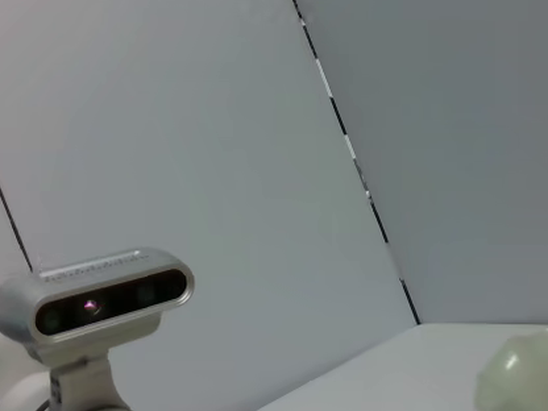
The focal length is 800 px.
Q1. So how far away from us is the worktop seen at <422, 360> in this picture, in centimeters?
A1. 87.2 centimeters

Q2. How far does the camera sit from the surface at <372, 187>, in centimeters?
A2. 101.6 centimeters

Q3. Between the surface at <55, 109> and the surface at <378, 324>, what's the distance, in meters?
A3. 0.469 meters

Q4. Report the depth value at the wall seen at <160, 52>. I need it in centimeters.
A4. 95.2 centimeters

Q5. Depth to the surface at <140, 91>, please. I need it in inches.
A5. 37.0 inches

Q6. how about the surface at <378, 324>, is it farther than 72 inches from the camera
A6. no

